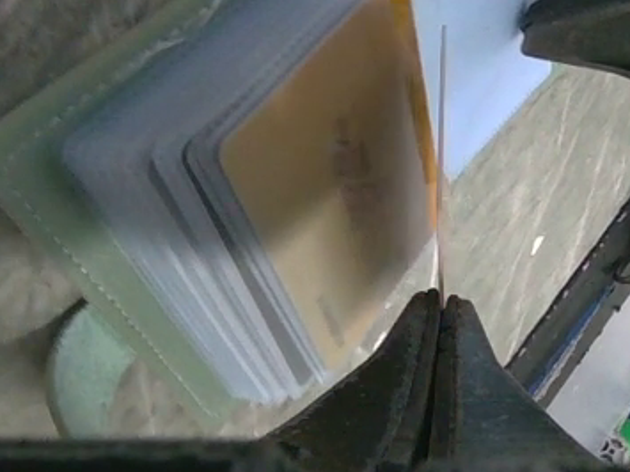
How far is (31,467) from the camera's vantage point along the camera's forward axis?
37 millimetres

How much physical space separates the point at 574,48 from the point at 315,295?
10.1 centimetres

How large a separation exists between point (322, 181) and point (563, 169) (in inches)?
7.22

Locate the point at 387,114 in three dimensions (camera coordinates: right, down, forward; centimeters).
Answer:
(1.6, -2.6, 16.3)

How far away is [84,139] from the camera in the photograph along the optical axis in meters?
0.13

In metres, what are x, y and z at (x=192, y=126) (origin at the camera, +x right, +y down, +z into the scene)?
(-0.018, -0.017, 0.124)

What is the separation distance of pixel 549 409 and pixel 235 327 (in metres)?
0.38

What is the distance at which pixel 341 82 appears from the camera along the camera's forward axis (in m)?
0.14

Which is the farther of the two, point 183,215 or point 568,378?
point 568,378

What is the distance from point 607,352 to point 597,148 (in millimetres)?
279

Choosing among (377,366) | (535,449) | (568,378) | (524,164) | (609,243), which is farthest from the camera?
(568,378)

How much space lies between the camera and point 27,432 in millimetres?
162

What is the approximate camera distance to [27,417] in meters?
0.16

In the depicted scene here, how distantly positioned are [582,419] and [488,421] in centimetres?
58.2

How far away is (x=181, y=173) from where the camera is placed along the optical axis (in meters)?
0.13

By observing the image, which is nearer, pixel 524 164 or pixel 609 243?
pixel 524 164

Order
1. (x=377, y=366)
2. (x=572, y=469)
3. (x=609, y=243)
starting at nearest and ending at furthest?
(x=572, y=469) < (x=377, y=366) < (x=609, y=243)

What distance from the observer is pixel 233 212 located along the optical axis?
138 millimetres

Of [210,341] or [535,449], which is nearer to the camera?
[535,449]

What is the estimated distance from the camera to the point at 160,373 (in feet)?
0.59

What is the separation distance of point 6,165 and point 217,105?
3.1 centimetres

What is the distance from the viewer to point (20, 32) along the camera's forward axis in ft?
0.39

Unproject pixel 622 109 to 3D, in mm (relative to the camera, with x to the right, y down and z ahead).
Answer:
(138, -58, 326)
